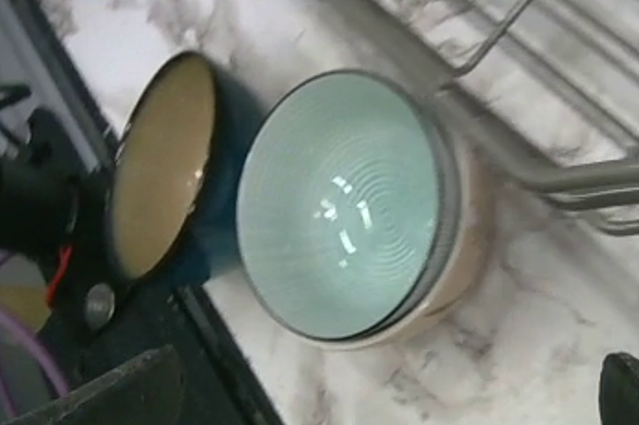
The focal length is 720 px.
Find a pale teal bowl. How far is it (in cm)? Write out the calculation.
Location: (341, 205)
Endpoints: (341, 72), (341, 339)
Span in the image = 339 − 72 = 267 px
Real span ≈ 11.1 cm
Distance from the camera = focal length × real span ÷ span in the image = 720 × 11.1 ÷ 267 = 29.9 cm
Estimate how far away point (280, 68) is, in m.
0.436
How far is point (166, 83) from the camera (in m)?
0.392
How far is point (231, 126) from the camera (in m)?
0.333
